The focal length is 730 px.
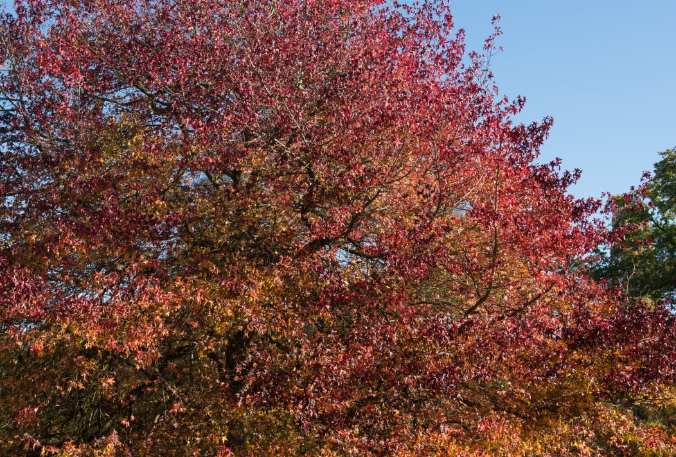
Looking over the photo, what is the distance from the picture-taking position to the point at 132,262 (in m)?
9.38

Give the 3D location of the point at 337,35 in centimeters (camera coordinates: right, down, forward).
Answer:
(-2, -302, 1151)

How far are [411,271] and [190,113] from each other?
4.41 metres

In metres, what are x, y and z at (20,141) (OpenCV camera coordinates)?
(-4.96, -1.37, 11.09)

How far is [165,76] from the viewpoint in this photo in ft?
36.4

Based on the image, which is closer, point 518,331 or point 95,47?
point 518,331

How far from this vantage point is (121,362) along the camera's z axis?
34.7 ft

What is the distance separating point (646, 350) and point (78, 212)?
8.12 metres

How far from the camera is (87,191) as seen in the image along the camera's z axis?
32.7 ft

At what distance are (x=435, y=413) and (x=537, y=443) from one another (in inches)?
62.1

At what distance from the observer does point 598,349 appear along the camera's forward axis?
10231mm

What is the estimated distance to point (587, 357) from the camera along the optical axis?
10.4 metres

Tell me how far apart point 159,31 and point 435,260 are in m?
5.86

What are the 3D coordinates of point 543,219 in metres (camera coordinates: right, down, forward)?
(2.80, -0.12, 10.16)

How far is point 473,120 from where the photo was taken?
10610mm

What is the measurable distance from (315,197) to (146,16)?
4567mm

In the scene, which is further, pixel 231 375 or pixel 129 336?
pixel 231 375

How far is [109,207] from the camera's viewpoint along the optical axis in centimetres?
955

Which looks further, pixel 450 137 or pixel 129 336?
pixel 450 137

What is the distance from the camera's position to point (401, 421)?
1006 cm

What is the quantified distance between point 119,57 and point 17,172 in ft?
8.33
